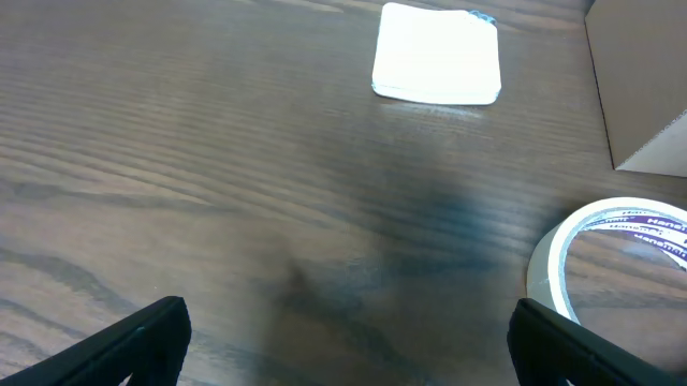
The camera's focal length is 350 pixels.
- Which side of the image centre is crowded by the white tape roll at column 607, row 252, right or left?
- right
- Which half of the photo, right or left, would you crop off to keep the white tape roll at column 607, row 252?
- left
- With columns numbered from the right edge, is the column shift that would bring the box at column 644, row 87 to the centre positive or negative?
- positive
